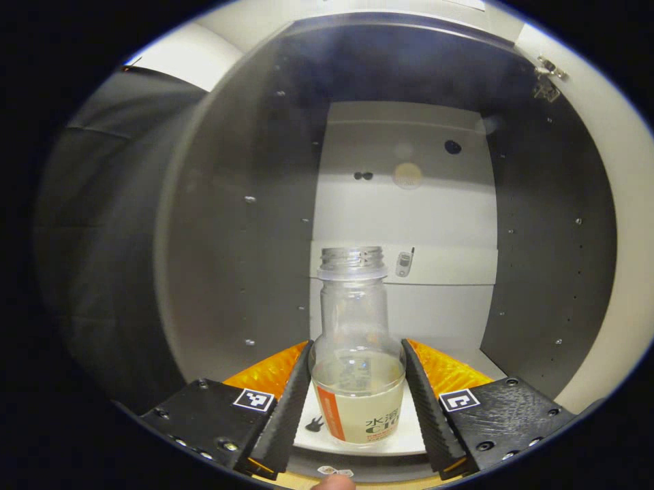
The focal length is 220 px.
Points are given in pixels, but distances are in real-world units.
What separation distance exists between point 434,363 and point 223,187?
0.682 feet

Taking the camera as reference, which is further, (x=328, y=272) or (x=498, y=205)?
(x=498, y=205)

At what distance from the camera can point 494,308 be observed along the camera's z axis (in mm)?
276

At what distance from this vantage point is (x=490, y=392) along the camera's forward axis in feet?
0.168

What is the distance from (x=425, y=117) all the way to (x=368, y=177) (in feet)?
0.681

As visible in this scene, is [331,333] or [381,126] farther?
[381,126]

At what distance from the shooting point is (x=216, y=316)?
0.519ft

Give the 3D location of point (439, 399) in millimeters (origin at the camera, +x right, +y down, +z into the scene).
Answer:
(45, 77, 62)

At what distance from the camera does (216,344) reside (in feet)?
0.496

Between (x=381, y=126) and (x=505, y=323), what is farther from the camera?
(x=381, y=126)

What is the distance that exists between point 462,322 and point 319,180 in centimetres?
39.4

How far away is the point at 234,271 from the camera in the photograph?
0.185 metres

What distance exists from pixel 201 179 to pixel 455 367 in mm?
215

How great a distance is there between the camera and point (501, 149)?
0.256 m

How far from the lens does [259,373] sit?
0.331 ft

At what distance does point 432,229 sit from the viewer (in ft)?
1.090

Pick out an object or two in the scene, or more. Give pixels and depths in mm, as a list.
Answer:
- bottle (355, 354): 98 mm
- cabinet (236, 204): 183 mm
- pale back panel (407, 204): 346 mm

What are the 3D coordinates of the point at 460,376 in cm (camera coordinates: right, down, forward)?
(6.5, 7.8, 7.7)
